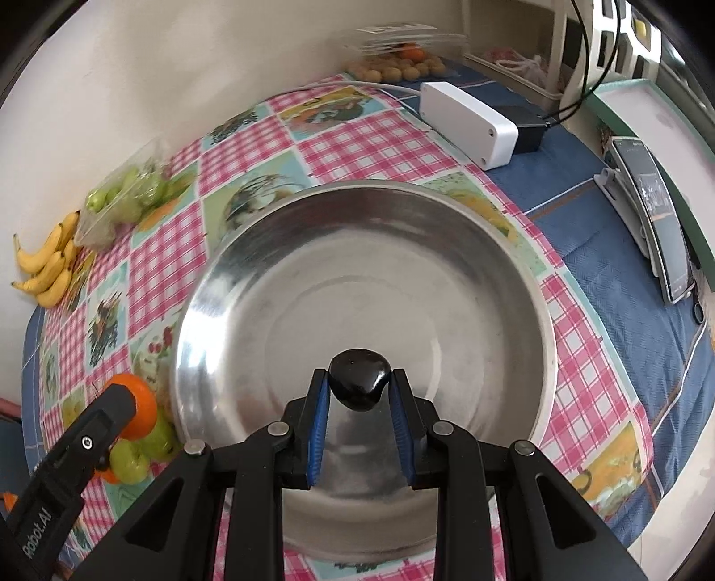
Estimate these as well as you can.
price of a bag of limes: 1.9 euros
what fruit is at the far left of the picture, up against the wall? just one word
bananas
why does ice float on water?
ice is less dense than liquid water, so it floats.
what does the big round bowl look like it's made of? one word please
metal
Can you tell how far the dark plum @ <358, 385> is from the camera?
Around 11 cm
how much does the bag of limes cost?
1.9 euros
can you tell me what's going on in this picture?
a black gripper is holding a small dark, shiny round object over a wide round basin on a table with a patterned cloth, with fruit and a few other things around it.
